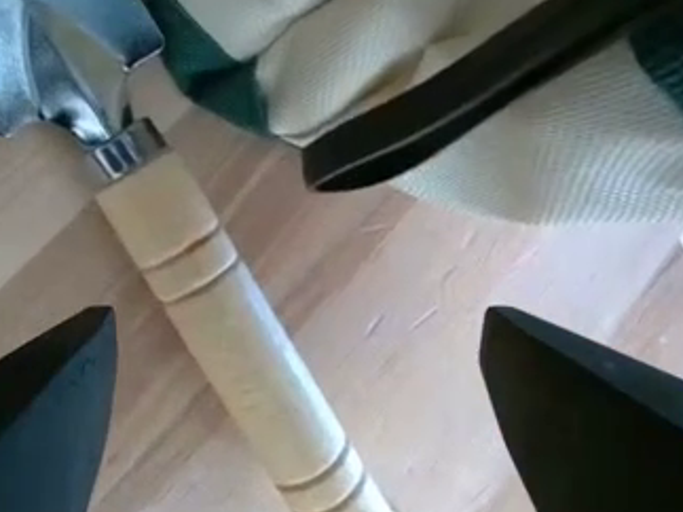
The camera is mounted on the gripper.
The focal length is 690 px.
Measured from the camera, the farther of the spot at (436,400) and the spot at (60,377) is the spot at (436,400).
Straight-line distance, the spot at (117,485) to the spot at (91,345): 5.4 cm.
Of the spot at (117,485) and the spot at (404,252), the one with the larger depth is the spot at (404,252).
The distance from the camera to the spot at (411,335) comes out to 16.7 cm.
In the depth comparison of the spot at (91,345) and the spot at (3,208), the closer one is the spot at (91,345).
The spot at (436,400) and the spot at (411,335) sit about 1.9 cm from each other.
